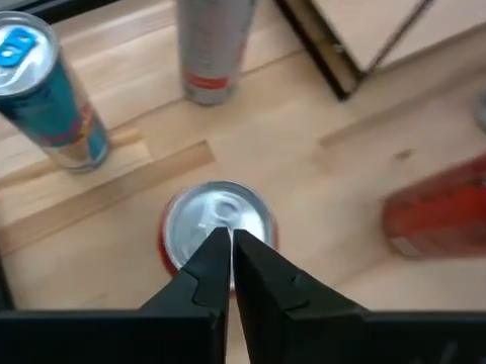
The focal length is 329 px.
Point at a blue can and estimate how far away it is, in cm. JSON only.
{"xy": [31, 89], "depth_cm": 17.0}
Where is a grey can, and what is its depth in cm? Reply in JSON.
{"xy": [214, 49], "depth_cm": 23.4}
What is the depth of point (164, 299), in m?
0.061
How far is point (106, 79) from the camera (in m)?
0.320
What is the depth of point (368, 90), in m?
0.326
